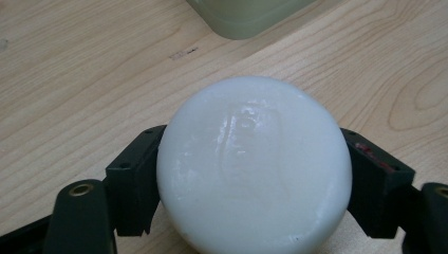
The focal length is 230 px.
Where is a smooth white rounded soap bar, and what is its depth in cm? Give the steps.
Position in the image: (254, 166)
Opposite edges: (157, 165), (350, 165)
Apparent size = 350 - 157 = 193 px
Real size ≈ 6.0 cm
Depth = focal length * real size / apparent size = 230 * 6.0 / 193 = 7.2 cm
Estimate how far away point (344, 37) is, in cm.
14.9
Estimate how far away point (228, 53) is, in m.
0.14
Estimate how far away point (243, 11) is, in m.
0.13
